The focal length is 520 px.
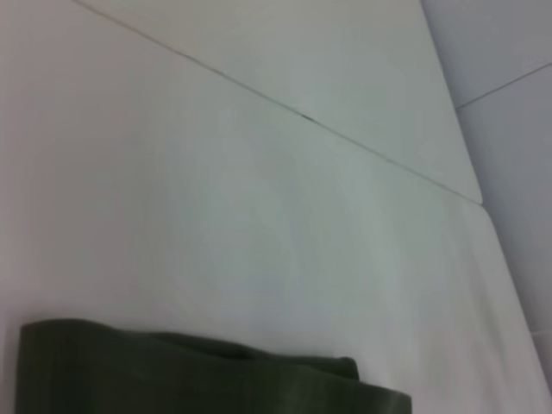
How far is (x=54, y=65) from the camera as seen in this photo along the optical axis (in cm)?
28.4

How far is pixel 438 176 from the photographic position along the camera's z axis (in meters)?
0.705

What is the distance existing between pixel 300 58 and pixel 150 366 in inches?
14.12

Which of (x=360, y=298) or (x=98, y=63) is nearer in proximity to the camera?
(x=98, y=63)

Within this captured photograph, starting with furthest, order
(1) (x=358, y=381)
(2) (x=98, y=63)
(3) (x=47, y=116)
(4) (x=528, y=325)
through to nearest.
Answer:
(4) (x=528, y=325), (1) (x=358, y=381), (2) (x=98, y=63), (3) (x=47, y=116)

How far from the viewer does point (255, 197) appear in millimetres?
378

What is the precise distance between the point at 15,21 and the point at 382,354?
34.8cm

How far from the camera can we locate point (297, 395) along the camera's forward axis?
31.6cm

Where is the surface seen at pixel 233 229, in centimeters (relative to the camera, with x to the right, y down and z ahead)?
(-2.4, 1.3, 34.5)

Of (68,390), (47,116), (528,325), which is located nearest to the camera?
(68,390)

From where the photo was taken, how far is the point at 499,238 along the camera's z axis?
83.4 cm

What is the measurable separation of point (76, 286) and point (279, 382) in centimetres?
13.1

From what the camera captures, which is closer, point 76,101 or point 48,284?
point 48,284

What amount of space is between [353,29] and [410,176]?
7.78 inches

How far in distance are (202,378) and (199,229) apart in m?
0.091

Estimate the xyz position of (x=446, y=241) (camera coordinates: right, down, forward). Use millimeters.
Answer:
(214, 37, 641)

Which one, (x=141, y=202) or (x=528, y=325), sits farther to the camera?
(x=528, y=325)

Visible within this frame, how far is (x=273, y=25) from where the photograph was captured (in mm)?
498

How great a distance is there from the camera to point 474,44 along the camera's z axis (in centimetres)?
90.4

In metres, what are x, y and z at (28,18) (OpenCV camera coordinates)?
(-0.128, -0.102, 0.283)

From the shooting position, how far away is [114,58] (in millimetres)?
321

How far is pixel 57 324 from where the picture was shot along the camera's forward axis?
8.79 inches

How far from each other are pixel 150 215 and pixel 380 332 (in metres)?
0.238
